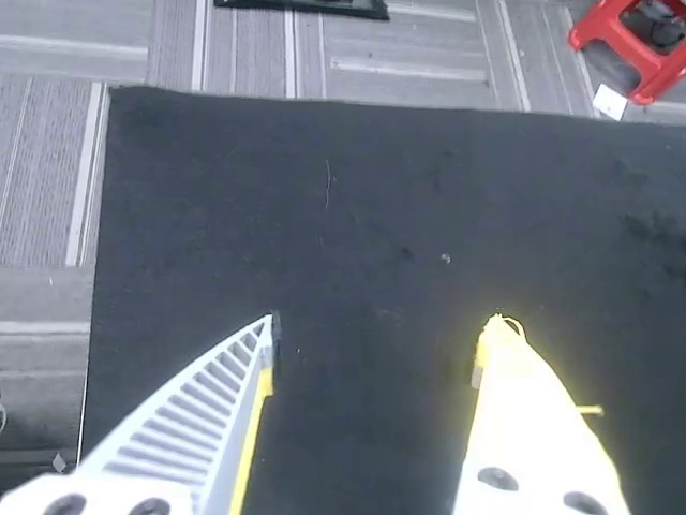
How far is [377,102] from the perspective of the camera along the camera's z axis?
0.41 m

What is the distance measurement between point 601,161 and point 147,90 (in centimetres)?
37.8

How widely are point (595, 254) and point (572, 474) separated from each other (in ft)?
1.16

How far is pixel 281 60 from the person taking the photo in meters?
0.41

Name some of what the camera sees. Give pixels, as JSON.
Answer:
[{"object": "red stool", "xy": [632, 44]}]

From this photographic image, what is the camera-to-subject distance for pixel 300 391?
31.7 cm

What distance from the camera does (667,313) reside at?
377mm

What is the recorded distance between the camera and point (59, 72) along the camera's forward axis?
37.1cm

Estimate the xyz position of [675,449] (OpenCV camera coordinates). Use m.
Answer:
(0.242, 0.139, 0.341)

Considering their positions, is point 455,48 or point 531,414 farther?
point 455,48

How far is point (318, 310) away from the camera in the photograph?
0.34 meters

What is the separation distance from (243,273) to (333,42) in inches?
8.78

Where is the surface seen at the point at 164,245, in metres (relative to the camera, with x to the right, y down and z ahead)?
(-0.115, -0.004, 0.336)

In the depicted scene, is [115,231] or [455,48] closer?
[115,231]

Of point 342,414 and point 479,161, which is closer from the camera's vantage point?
point 342,414

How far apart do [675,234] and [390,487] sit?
0.31m

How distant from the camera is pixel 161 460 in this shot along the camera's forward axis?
0.267 ft

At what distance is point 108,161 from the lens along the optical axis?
13.83 inches
